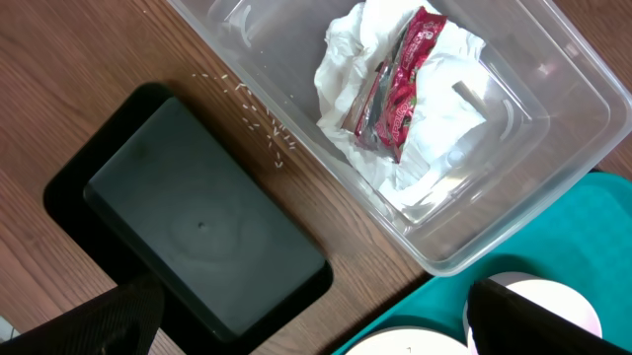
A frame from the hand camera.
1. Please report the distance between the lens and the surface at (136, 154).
Its depth is about 14.0 inches.
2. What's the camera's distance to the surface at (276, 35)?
About 12.8 inches from the camera.
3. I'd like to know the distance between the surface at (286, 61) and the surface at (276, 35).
About 1.1 inches, straight-line.
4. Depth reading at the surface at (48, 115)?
The depth is 14.0 inches.
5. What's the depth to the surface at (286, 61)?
12.9 inches.
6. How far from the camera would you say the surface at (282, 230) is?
It's about 14.0 inches away.
